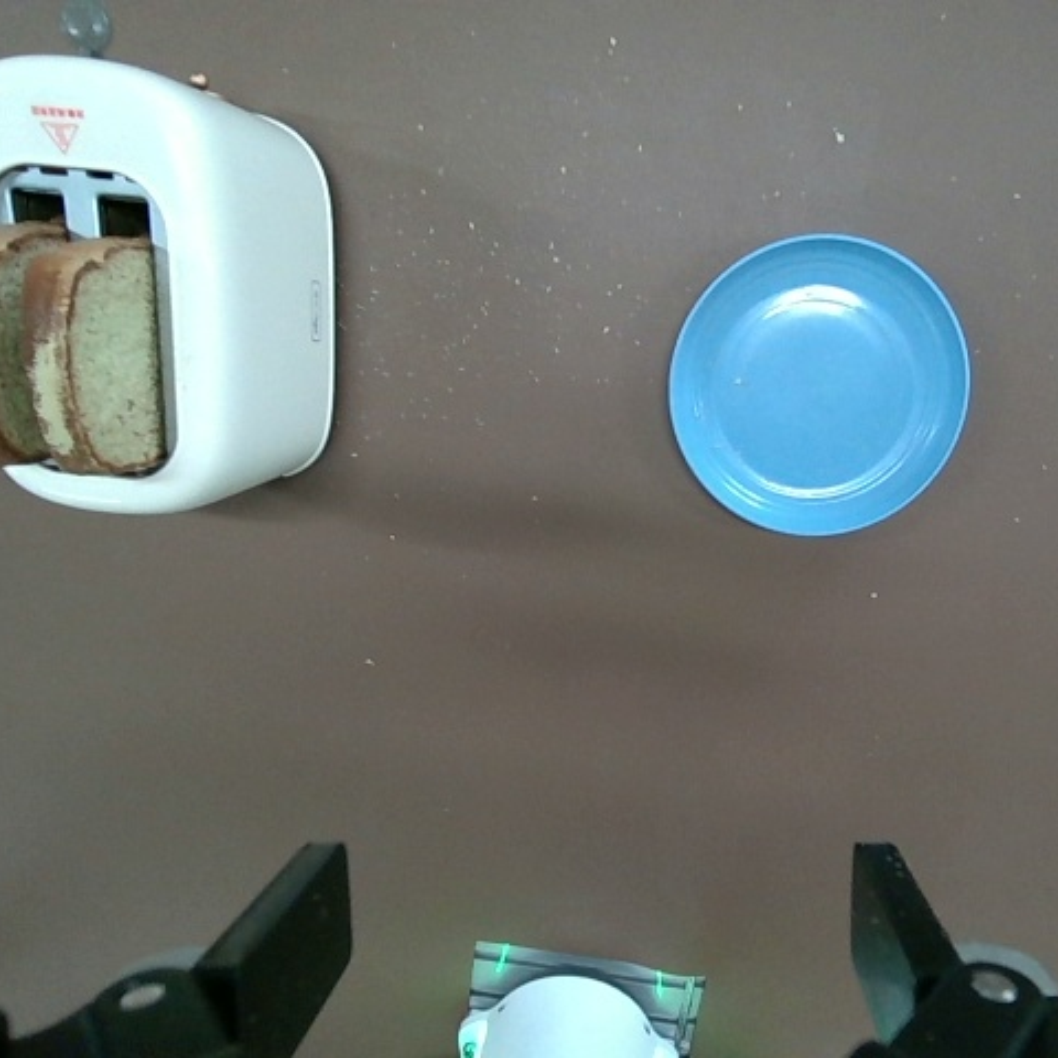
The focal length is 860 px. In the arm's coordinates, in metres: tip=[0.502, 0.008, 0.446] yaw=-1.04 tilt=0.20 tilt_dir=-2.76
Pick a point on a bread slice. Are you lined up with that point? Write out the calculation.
Bread slice: at (89, 292)
Spot straight below the gripper: (660, 443)
Offset right in the image ≈ -0.243 m
Offset up in the image ≈ 0.110 m
Image right, in the arm's axes = (cos(yaw), sin(yaw)) = (cos(-1.04), sin(-1.04)) = (0.506, -0.862)
Image up, in the arm's axes = (-sin(yaw), cos(yaw)) = (0.862, 0.506)
Move = offset right × image right + offset up × image up = -0.243 × (0.506, -0.862) + 0.110 × (0.862, 0.506) = (-0.028, 0.265) m
Target = tip + move = (0.502, 0.008) + (-0.028, 0.265) = (0.474, 0.273) m
Length of the move = √((-0.028)² + 0.265²) = 0.266 m
Lined up (within 0.02 m)? 0.266 ≥ 0.02, so no
